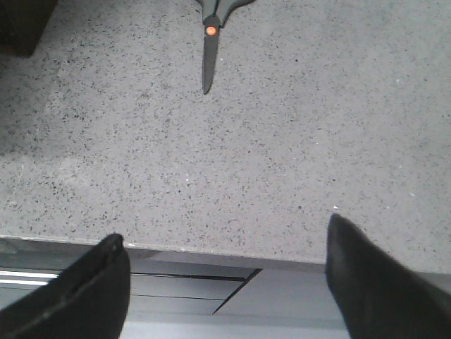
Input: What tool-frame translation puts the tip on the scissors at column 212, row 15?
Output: 1.8 cm to the left, 8.6 cm up, 32.1 cm forward
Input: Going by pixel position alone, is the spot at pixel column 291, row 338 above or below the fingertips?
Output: below
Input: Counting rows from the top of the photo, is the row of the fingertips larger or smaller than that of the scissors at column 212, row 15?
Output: larger
